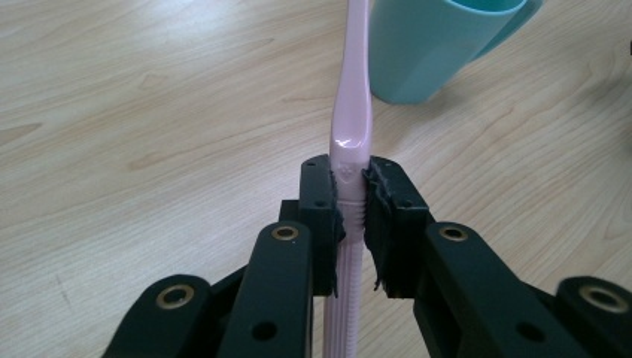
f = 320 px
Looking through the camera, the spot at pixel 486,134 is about 10.9 inches away.
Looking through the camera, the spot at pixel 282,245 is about 2.7 inches away.
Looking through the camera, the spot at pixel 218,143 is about 8.7 inches away.
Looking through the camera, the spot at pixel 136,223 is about 7.5 inches away.
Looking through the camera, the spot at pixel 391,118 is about 10.3 inches away.
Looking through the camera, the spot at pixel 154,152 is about 8.2 inches away.
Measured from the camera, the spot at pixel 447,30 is 7.5 inches away.
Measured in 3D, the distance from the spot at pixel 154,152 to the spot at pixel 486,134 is 10.3 inches.
